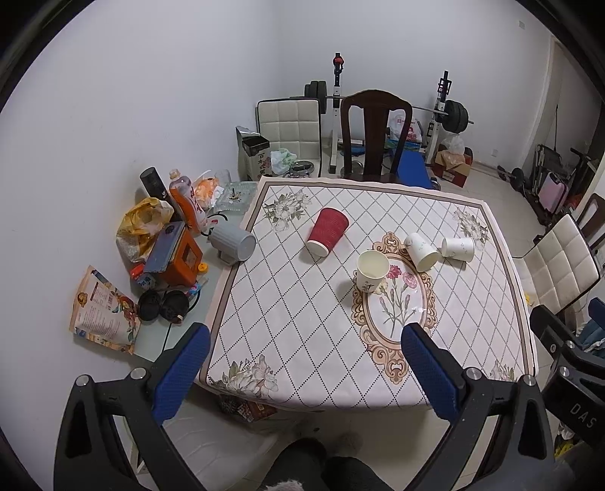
* **camera distance the juice bottle at column 185, row 200 minus the diamond-patterned tablecloth at column 303, row 321:** 7.4 cm
* **camera distance the orange box at column 178, row 257 minus the spot at pixel column 219, row 373:** 6.8 cm
* **the spot at pixel column 144, row 292 depth:** 53.0 cm
* **dist the orange box at column 178, row 257 to the grey mug at column 231, row 242:** 13.8 cm
